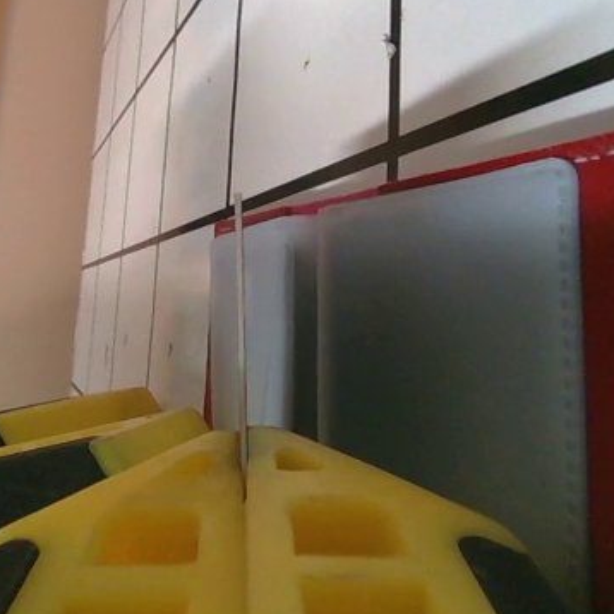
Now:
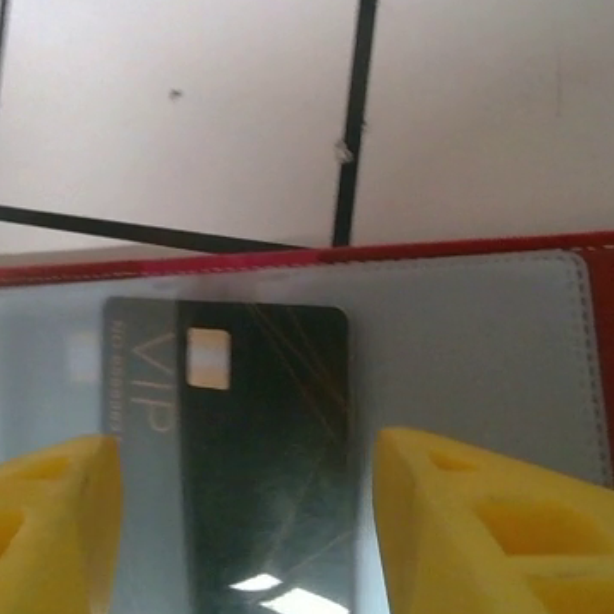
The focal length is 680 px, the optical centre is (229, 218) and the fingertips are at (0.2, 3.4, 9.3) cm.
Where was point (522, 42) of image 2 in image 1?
out of view
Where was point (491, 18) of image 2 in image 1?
out of view
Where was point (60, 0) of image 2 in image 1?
[258, 35]
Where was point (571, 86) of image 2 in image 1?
out of view
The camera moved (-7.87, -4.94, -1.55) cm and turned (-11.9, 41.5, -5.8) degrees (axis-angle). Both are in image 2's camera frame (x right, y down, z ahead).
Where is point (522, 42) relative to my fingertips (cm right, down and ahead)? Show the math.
In image 1: out of view, so can't triangulate
Estimated depth ≈ 11.5 cm
Right of the camera = (x − centre x) × depth / focal length = (522 − 229) × 11.5 / 680 = 5.0 cm
Down from the camera = (y − centre y) × depth / focal length = (42 − 218) × 11.5 / 680 = -3.0 cm
From the fingertips = (right, down, depth) − fingertips = (5.0, -3.0, 11.5) − (0.2, 3.4, 9.3) = (4.8, -6.4, 2.2) cm
Is that point where the fingertips would close? no
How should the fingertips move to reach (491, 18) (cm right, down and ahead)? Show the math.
In image 1: out of view, so can't triangulate
Estimated depth ≈ 11.7 cm
Right of the camera = (x − centre x) × depth / focal length = (491 − 229) × 11.7 / 680 = 4.5 cm
Down from the camera = (y − centre y) × depth / focal length = (18 − 218) × 11.7 / 680 = -3.4 cm
From the fingertips = (right, down, depth) − fingertips = (4.5, -3.4, 11.7) − (0.2, 3.4, 9.3) = (4.3, -6.8, 2.4) cm
Is that point where the fingertips would close? no
